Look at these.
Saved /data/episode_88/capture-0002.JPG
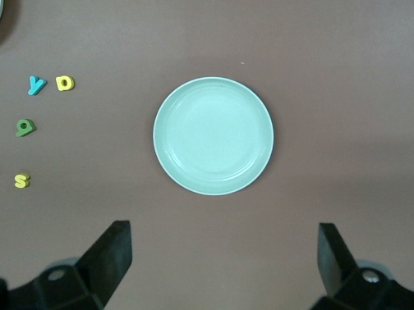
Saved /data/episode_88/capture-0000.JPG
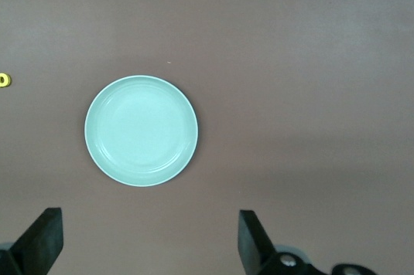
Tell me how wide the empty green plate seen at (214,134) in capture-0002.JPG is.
0.200 m
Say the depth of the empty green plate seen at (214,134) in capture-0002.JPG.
0.542 m
